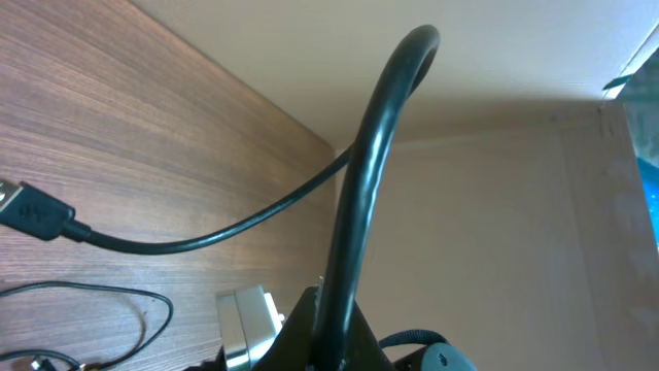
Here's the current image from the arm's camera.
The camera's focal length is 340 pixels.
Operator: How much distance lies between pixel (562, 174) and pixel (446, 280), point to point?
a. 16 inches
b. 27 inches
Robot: a. 16 inches
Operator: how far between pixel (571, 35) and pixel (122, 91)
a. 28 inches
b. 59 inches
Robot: a. 28 inches
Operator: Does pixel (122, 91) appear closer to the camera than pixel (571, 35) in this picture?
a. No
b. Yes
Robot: b. Yes
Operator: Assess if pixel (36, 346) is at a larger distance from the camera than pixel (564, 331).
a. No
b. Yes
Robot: a. No
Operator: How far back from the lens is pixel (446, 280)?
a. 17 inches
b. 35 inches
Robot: b. 35 inches
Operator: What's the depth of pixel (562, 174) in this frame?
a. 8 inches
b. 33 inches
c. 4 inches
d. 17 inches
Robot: b. 33 inches
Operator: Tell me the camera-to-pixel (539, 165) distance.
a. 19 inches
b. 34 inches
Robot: b. 34 inches
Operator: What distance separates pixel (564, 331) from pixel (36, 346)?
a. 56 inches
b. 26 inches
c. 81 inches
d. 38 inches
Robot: d. 38 inches
